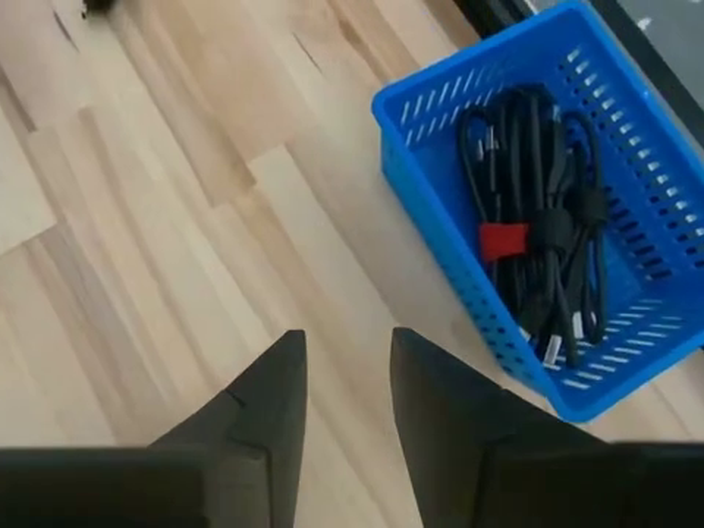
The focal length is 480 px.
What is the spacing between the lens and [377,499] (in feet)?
0.73

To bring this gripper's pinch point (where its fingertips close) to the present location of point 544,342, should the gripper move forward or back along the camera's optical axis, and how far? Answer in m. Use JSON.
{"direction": "forward", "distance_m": 0.107}

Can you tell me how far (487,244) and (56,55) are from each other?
0.25m

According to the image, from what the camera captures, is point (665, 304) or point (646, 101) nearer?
point (646, 101)

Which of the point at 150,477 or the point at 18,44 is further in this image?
the point at 18,44

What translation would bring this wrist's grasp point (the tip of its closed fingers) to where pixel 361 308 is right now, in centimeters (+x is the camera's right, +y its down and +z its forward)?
(0.4, 0.3, 13.1)

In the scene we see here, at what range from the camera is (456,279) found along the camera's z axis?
0.23m

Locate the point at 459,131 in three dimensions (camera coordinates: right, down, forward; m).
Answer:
(0.054, -0.067, 0.247)

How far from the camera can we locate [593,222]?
8.78 inches

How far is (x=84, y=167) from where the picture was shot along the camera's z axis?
233 mm

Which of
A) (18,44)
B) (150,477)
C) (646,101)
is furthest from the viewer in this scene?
(18,44)

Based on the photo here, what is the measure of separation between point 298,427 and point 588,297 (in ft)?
0.62

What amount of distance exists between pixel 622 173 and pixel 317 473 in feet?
0.67

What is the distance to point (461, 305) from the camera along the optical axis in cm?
24.9

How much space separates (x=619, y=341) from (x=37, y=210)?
0.28m

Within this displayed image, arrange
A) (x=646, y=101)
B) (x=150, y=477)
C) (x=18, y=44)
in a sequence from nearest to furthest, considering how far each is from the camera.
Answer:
(x=150, y=477)
(x=646, y=101)
(x=18, y=44)

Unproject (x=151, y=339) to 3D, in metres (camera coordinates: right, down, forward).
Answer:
(-0.097, 0.037, 0.222)

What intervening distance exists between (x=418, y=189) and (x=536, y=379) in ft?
0.29

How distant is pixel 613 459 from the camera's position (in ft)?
0.14

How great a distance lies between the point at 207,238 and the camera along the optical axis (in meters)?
0.23

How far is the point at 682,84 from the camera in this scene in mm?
315

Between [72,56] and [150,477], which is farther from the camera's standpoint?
[72,56]

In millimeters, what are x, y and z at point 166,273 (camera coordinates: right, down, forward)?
(-92, 5, 229)

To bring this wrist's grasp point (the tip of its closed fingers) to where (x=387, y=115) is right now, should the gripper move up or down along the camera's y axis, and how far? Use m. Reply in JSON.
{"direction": "up", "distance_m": 0.084}

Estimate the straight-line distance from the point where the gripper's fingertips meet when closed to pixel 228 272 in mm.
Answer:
140

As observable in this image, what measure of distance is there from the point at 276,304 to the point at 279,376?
0.524 feet

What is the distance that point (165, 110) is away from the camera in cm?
24.5
